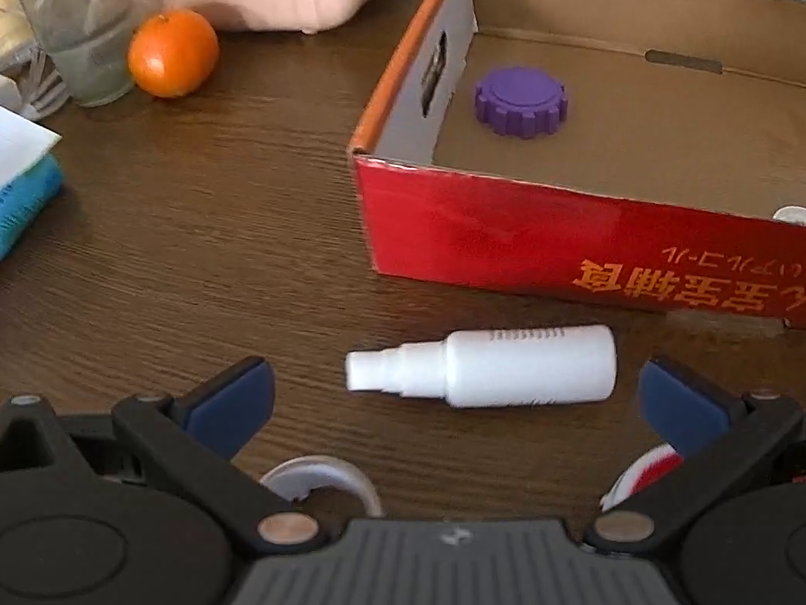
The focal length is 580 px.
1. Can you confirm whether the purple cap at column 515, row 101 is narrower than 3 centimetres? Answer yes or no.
no
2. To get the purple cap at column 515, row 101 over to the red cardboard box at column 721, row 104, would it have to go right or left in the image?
right
